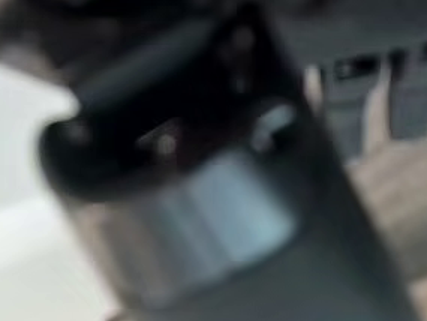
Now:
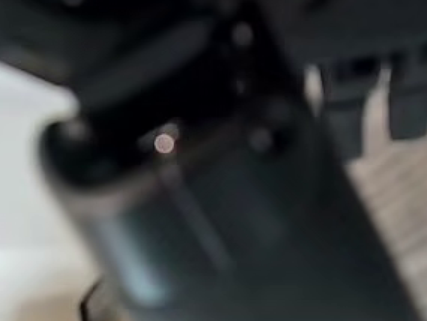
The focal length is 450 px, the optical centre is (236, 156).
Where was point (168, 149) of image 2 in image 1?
moved
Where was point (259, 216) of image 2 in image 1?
moved
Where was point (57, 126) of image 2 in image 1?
on the gripper
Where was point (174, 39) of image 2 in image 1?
on the gripper
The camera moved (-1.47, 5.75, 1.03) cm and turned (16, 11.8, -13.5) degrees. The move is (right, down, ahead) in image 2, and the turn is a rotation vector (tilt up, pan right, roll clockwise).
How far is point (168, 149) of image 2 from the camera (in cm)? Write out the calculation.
In image 1: it moved, so can't triangulate
Estimated depth ~ 5.4 cm
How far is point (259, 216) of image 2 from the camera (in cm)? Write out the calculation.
In image 1: it moved, so can't triangulate
Estimated depth ~ 5.7 cm
